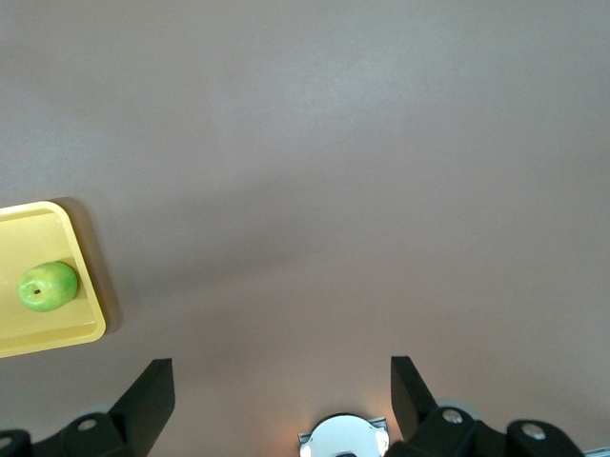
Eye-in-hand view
**Question:** Is the separation between the tray seen at (43, 333) and the camera under 70 inches?
**Answer:** Yes

**Question:** What's the distance from my viewpoint to the surface at (242, 202)? Report lengths in inches. Leave out the unit.
**Answer:** 25.2

**Question:** What's the range from the camera to the apple seen at (48, 286)? Report lengths in inches. Leave out the unit.
**Answer:** 23.6

**Question:** Tell me the distance from the viewpoint to the surface at (542, 52). Report lengths in inches. Leave out the unit.
**Answer:** 23.3

